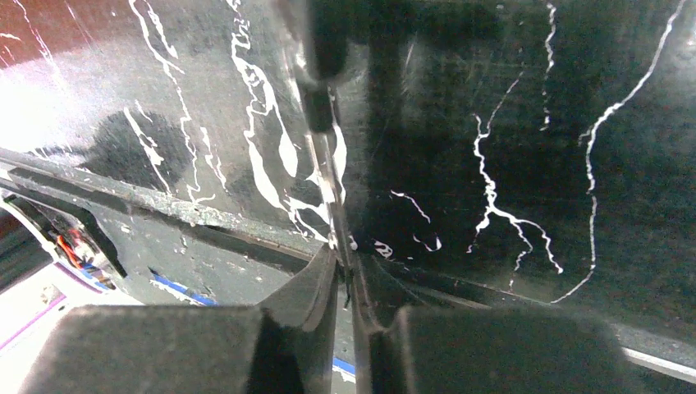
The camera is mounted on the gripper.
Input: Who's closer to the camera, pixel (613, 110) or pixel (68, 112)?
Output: pixel (613, 110)
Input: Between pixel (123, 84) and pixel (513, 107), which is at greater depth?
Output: pixel (123, 84)
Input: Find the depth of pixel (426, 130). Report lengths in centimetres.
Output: about 8.3 centimeters
